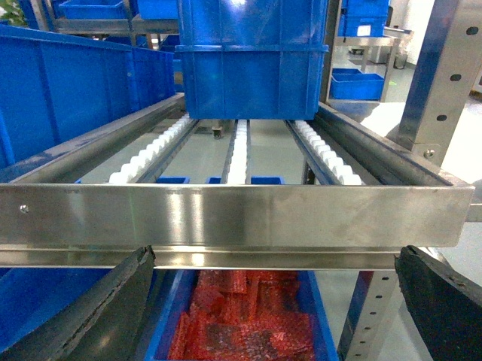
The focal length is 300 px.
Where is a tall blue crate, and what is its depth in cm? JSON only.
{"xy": [245, 50], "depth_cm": 67.6}
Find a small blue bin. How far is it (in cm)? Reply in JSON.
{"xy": [176, 304], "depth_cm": 70.2}
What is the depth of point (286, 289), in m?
0.863
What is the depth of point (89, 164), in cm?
43.5
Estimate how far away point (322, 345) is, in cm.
59.7
